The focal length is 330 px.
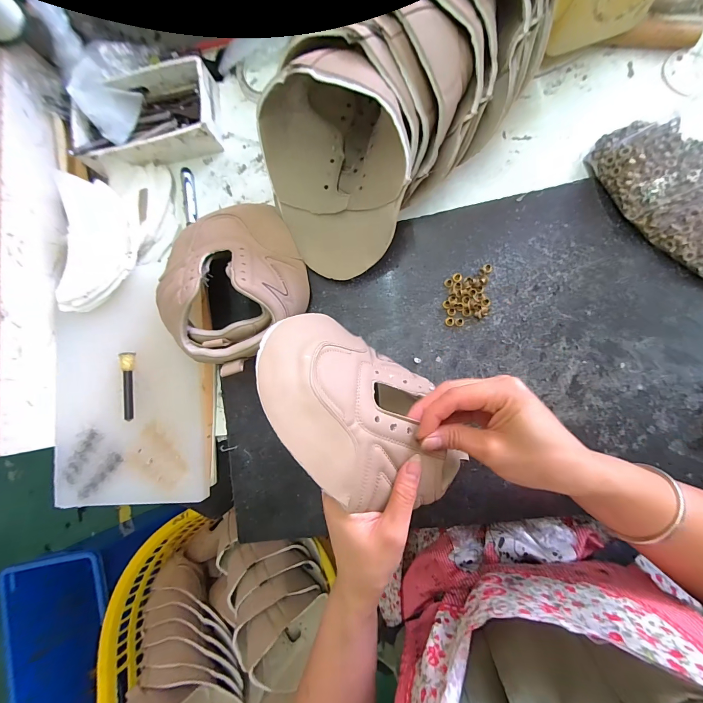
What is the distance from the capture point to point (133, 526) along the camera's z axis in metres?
1.15

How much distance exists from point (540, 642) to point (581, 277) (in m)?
0.32

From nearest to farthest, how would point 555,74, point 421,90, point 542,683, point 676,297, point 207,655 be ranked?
point 542,683
point 421,90
point 676,297
point 555,74
point 207,655

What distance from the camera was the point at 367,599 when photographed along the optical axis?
9.30 inches

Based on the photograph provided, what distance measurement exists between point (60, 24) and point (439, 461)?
2.149 ft

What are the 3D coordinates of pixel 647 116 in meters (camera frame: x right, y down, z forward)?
(0.327, -0.259, 0.361)

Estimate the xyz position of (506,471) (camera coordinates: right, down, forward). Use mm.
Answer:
(106, 82, 223)

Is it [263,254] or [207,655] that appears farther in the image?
[207,655]

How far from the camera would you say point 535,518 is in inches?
13.80

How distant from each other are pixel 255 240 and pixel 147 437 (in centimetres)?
27.2

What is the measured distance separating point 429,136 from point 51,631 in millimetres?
1325

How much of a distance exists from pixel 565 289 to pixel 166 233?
0.49m

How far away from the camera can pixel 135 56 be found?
1.414 ft

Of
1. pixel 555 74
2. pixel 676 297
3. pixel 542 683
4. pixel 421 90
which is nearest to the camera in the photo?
pixel 542 683

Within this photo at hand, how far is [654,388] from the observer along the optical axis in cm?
32.8

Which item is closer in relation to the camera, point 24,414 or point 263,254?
point 263,254

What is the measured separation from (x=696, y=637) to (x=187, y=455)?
45.4 cm

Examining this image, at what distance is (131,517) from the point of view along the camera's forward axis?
1207mm

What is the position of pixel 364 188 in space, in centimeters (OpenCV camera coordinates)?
(1.3, -17.3, 34.7)

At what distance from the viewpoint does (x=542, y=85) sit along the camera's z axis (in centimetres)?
38.3

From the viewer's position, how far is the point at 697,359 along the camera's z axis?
32.4cm

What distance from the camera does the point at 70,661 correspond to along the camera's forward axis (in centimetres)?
81.9
